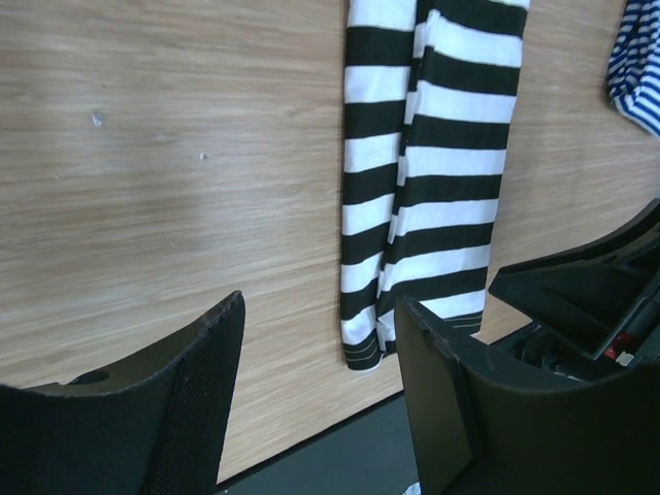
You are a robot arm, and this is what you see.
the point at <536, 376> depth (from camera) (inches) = 2.7
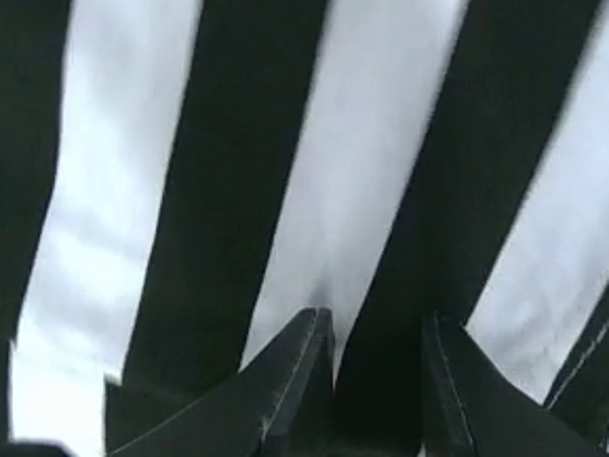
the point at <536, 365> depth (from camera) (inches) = 5.8
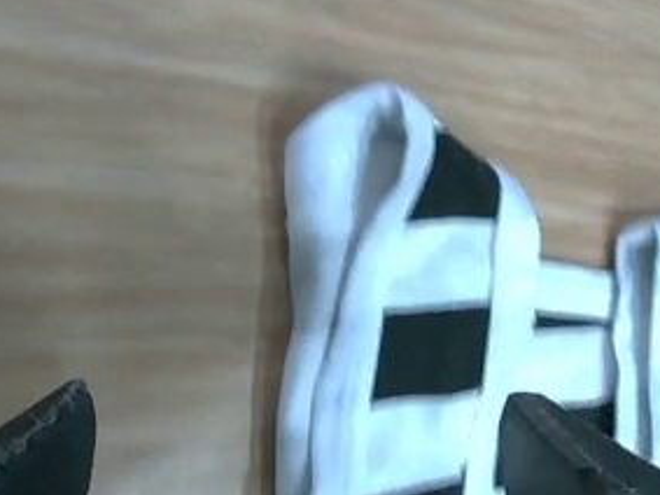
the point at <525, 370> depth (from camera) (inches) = 8.6
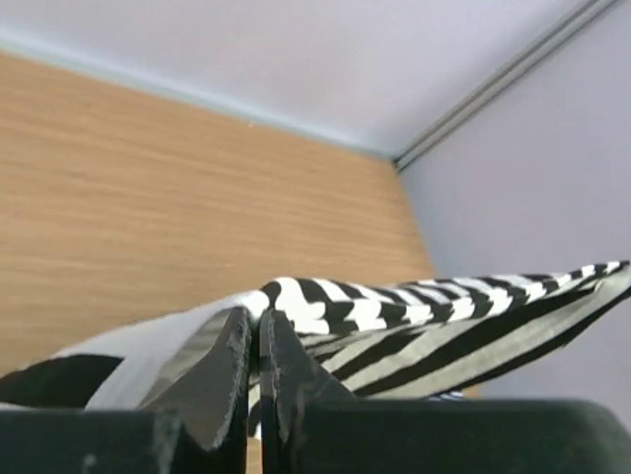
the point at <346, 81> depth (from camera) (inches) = 35.1
